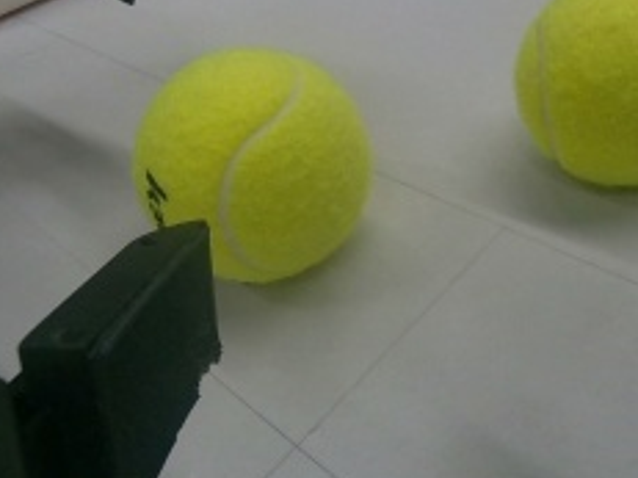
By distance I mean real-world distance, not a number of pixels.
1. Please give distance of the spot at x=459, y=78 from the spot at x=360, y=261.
Approximately 113 mm.
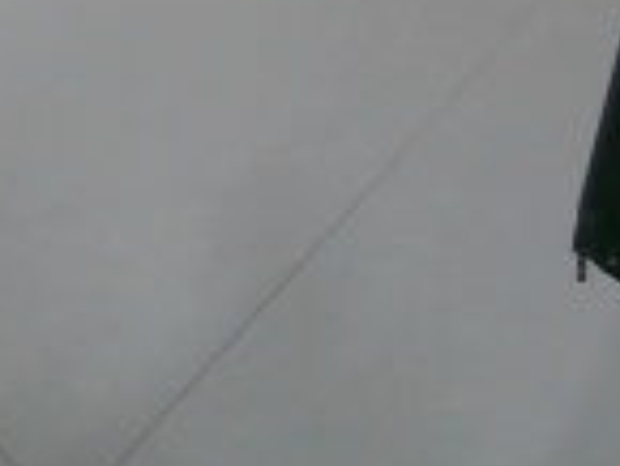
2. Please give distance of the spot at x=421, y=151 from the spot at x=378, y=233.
Approximately 22 mm.
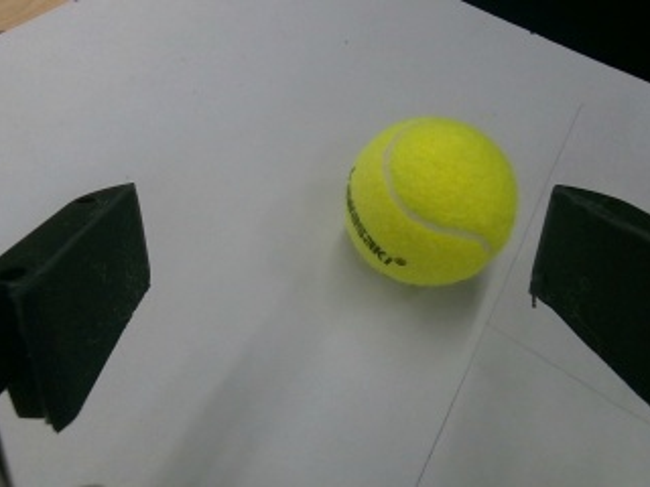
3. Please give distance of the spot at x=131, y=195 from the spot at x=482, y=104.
Approximately 246 mm.
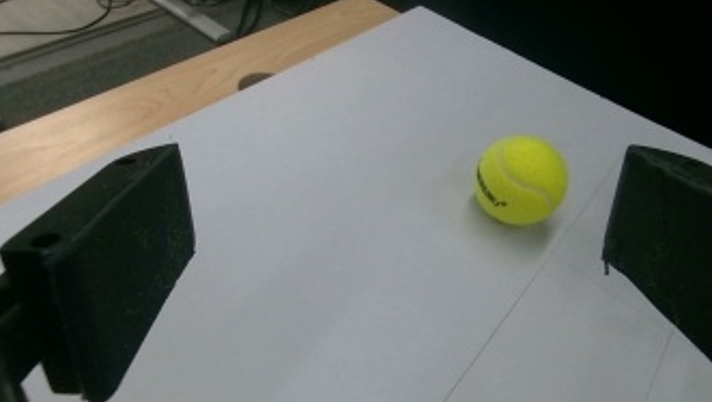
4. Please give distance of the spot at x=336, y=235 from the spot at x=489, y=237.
Approximately 116 mm.
